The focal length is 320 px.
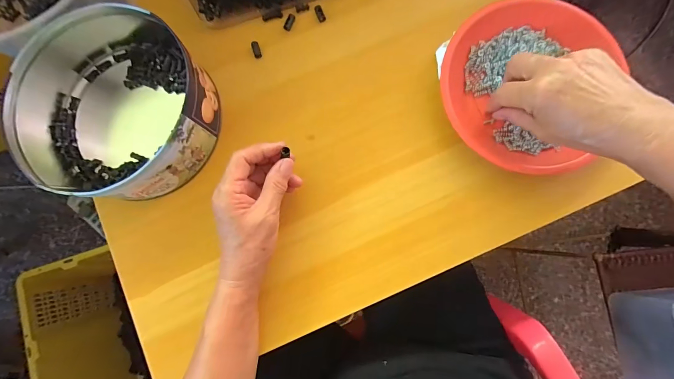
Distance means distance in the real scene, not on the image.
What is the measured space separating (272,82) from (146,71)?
149 millimetres

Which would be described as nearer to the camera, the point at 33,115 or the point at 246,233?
the point at 246,233

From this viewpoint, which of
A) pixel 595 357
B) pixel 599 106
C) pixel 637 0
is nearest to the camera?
pixel 599 106

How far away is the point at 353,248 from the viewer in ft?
1.162

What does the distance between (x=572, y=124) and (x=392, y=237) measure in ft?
0.636

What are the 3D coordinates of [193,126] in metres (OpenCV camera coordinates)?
(-0.146, -0.064, 0.326)

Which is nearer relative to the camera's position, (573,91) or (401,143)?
(573,91)

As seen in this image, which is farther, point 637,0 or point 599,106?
point 637,0

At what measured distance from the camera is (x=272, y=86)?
0.387 m

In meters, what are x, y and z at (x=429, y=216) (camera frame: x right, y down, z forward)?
(0.102, 0.030, 0.353)

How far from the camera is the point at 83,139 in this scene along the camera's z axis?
1.267 ft

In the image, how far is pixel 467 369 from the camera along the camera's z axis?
0.351 m

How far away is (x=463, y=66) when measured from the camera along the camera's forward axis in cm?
36.5

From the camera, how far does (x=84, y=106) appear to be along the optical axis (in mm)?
387

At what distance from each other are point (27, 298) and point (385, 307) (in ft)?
2.305

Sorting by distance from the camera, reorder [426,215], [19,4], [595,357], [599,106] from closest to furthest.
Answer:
[599,106] → [426,215] → [19,4] → [595,357]

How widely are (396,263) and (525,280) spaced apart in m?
0.672

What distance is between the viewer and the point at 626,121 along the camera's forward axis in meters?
0.245

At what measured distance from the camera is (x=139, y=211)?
0.356 m

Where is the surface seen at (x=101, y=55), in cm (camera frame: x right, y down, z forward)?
(-28.8, -16.3, 39.1)

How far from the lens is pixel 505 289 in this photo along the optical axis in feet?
2.757

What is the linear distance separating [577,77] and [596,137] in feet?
0.169

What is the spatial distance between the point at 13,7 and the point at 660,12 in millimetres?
1452
